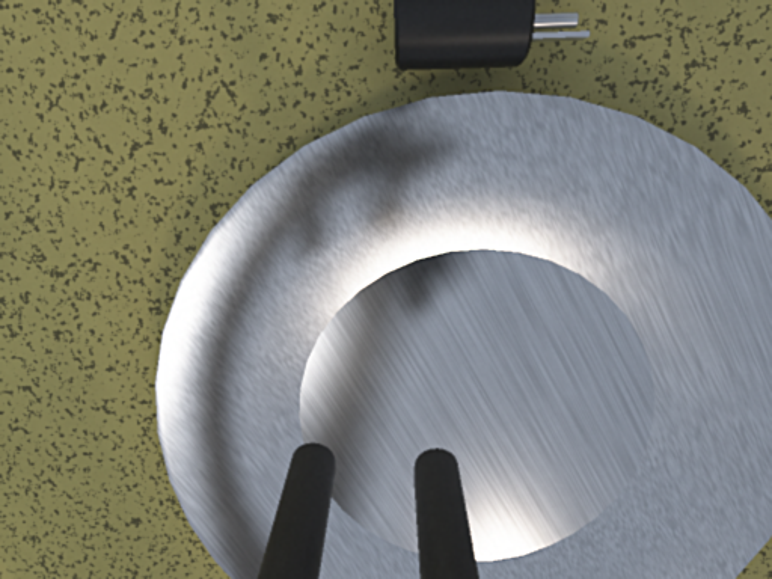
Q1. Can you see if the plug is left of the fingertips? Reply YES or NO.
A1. NO

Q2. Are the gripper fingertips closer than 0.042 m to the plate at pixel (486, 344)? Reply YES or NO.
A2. NO

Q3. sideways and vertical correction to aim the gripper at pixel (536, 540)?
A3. right by 0.070 m, down by 0.093 m

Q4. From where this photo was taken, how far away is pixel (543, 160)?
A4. 0.171 m

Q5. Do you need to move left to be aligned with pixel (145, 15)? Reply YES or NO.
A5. YES

